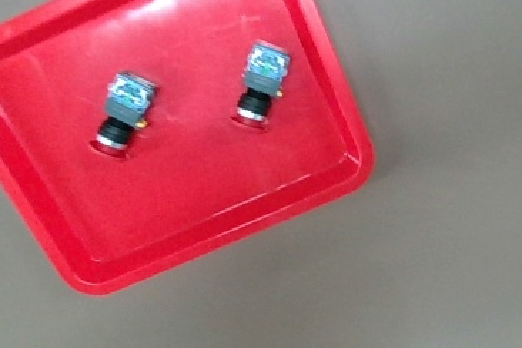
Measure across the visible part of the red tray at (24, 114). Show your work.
True size ≈ 33.2 cm
Edge pixels: (0, 185), (329, 38)
Apparent size = √((329 - 0)² + (185 - 38)²) = 360 px
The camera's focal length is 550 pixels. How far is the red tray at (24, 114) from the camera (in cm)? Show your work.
Depth = focal length × true size / apparent size = 550 × 33.2 / 360 = 50.7 cm
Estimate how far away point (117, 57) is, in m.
0.507
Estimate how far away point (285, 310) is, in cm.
60.4
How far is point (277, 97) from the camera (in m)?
0.527
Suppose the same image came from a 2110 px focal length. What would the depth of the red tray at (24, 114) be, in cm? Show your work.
Depth = focal length × true size / apparent size = 2110 × 33.2 / 360 = 194.6 cm
